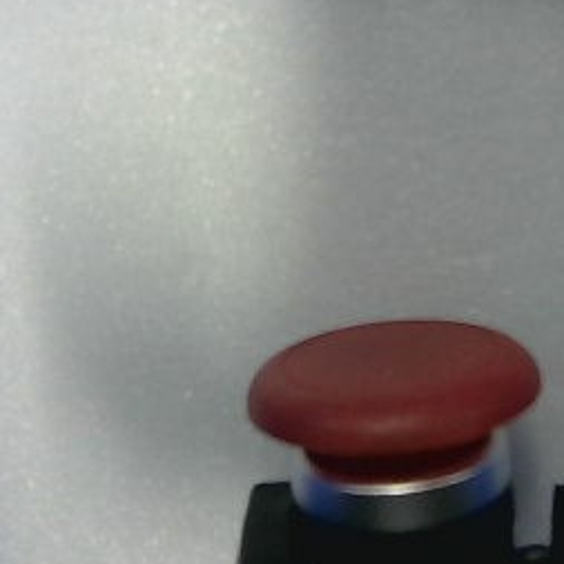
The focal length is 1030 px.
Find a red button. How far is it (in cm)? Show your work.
Location: (389, 402)
Edges: (248, 407), (538, 393)
Span in the image = √((538 - 248)² + (407 - 393)²) = 290 px
Real span ≈ 3.9 cm
Distance from the camera = focal length · real span / span in the image = 1030 · 3.9 / 290 = 13.9 cm
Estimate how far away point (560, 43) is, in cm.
15.7
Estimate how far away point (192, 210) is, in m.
0.16
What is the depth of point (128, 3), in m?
0.16
